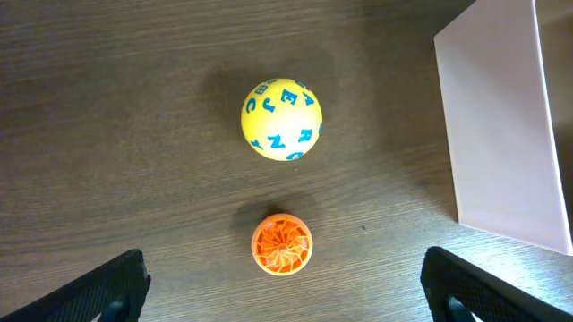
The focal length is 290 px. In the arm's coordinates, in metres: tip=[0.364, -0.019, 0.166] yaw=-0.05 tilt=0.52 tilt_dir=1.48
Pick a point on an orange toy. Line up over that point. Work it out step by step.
Orange toy: at (281, 244)
Where the gripper would land: (282, 213)
Offset right in the picture ~ -0.001 m
Offset up in the picture ~ -0.025 m
Picture right, in the arm's axes = (cos(yaw), sin(yaw)) = (cos(-0.05), sin(-0.05)) = (0.999, -0.050)
Picture up, in the arm's axes = (-sin(yaw), cos(yaw)) = (0.050, 0.999)
Move = offset right * picture right + offset up * picture up = -0.001 * (0.999, -0.050) + (-0.025) * (0.050, 0.999) = (-0.002, -0.025) m
Target = tip + move = (0.364, -0.019) + (-0.002, -0.025) = (0.362, -0.044) m
Length of the move = sqrt((-0.002)**2 + (-0.025)**2) = 0.025 m
Lined up to begin with (within 0.02 m)? 0.025 >= 0.02, so no
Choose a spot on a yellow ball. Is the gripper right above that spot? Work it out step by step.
Yellow ball: at (281, 114)
Where the gripper would land: (282, 213)
Offset right in the picture ~ -0.002 m
Offset up in the picture ~ 0.075 m
Picture right, in the arm's axes = (cos(yaw), sin(yaw)) = (cos(-0.05), sin(-0.05)) = (0.999, -0.050)
Picture up, in the arm's axes = (-sin(yaw), cos(yaw)) = (0.050, 0.999)
Move = offset right * picture right + offset up * picture up = -0.002 * (0.999, -0.050) + 0.075 * (0.050, 0.999) = (0.002, 0.075) m
Target = tip + move = (0.364, -0.019) + (0.002, 0.075) = (0.366, 0.056) m
Length of the move = sqrt(0.002**2 + 0.075**2) = 0.075 m
Lined up (within 0.02 m)? 0.075 >= 0.02, so no
